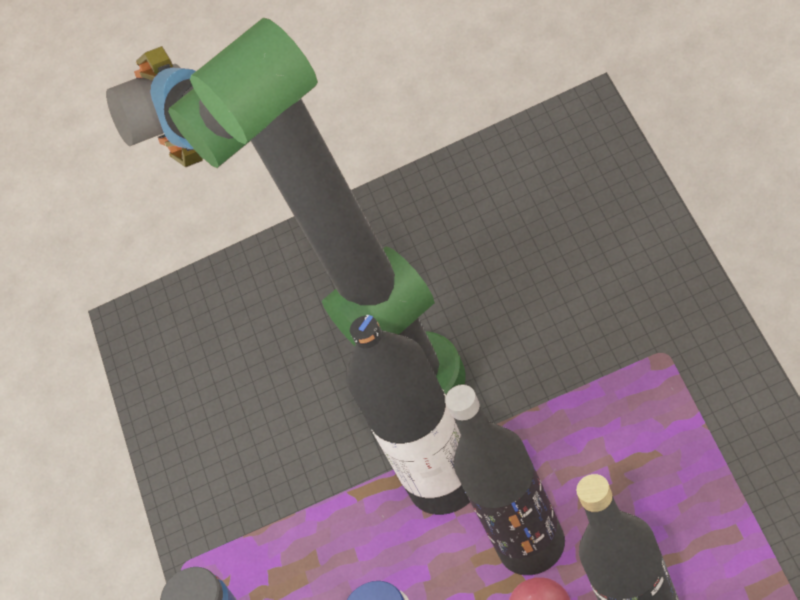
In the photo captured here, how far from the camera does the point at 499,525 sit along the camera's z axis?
6.640 ft

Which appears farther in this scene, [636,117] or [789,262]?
[636,117]

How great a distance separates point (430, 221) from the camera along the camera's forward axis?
8.024ft

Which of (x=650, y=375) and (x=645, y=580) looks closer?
(x=645, y=580)

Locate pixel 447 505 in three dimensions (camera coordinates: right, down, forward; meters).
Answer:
(0.053, 0.230, 2.170)

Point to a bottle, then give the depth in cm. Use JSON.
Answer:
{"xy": [406, 414], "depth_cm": 202.5}

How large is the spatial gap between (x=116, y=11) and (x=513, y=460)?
245.2 centimetres

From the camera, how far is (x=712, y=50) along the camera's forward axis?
142.40 inches

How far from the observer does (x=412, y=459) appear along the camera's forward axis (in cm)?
209.1

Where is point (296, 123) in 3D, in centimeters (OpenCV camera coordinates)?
(-10.3, -17.6, 193.5)

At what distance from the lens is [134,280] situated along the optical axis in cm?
369.9

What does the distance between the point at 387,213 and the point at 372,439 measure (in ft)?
1.109

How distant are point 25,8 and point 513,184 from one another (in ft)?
6.958

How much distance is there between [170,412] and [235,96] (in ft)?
2.059

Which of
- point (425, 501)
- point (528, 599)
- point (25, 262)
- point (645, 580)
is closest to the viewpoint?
point (645, 580)

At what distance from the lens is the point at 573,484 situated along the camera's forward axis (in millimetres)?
2160

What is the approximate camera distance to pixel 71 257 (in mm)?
3783

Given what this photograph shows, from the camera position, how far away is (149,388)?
241.9 cm
